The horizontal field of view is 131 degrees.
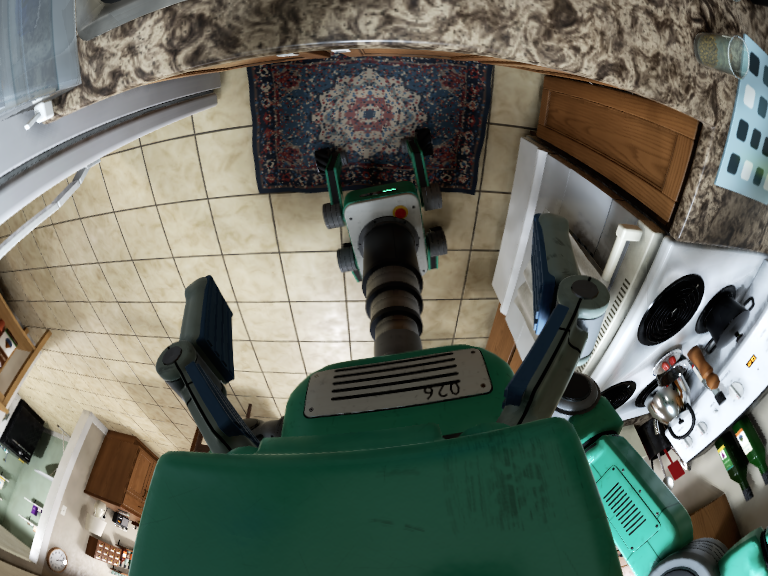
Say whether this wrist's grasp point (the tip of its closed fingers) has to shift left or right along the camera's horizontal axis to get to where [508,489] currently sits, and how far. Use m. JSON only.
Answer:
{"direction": "right", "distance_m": 0.021}

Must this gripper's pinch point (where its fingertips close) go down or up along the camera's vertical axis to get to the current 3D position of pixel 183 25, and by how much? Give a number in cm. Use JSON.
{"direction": "up", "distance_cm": 31.5}

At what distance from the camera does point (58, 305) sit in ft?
5.513

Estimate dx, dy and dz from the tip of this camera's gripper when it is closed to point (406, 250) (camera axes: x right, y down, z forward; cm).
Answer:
(6.7, -9.4, 77.8)

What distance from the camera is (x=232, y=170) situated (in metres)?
1.270

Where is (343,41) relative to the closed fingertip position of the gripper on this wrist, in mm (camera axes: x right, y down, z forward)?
(-41, -275, 184)

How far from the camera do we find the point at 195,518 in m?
0.036

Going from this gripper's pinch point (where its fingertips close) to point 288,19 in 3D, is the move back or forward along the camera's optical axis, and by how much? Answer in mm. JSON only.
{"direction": "forward", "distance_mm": 160}

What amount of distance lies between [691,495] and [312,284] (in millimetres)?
2028

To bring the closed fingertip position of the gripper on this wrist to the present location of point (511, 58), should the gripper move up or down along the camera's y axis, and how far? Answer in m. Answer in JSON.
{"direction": "up", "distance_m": 0.276}

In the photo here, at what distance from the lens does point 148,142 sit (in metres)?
1.138

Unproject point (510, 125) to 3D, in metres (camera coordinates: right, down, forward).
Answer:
(0.519, -0.667, 1.196)

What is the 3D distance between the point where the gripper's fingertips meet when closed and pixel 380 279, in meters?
0.685

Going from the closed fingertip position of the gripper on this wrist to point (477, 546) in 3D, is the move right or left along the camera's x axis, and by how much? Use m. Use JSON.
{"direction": "right", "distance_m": 0.017}

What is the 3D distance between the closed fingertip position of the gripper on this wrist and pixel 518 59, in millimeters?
382

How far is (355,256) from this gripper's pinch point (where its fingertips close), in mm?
993

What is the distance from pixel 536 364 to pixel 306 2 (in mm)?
418

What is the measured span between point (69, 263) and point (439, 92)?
7.679 feet

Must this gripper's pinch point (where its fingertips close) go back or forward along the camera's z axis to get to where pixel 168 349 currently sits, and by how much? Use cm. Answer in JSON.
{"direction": "back", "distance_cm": 3.6}

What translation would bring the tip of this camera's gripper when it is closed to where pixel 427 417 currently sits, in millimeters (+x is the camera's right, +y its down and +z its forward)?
(68, 195, 329)
